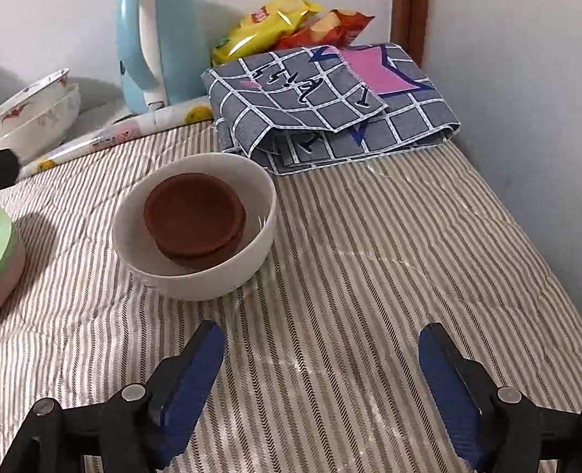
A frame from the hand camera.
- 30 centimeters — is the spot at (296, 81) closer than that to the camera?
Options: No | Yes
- No
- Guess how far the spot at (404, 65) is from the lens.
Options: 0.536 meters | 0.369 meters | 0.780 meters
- 0.369 meters
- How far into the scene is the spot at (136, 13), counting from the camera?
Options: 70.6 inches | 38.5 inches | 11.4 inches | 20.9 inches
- 11.4 inches
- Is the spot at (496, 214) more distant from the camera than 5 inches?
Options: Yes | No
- Yes
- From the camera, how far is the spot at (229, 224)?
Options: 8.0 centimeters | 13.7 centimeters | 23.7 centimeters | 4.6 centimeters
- 23.7 centimeters
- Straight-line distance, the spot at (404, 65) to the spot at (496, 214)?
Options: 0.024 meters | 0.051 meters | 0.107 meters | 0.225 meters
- 0.225 meters
